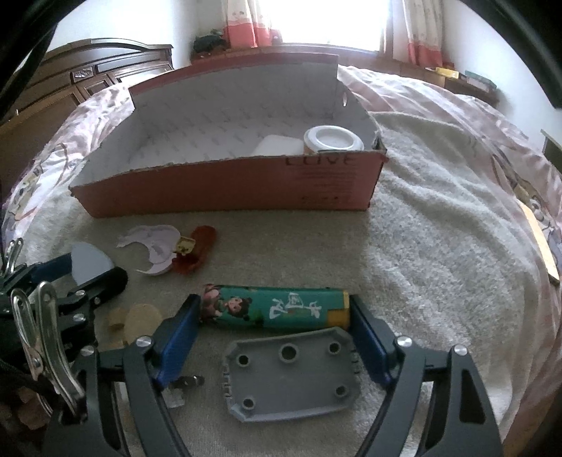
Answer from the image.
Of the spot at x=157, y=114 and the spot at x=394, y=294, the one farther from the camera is the spot at x=157, y=114.
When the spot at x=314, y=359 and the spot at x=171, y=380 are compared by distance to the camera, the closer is the spot at x=171, y=380.
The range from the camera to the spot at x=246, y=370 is 9.2 cm.
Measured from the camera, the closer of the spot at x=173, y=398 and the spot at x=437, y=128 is the spot at x=173, y=398.
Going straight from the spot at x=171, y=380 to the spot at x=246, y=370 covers 4.0 cm.
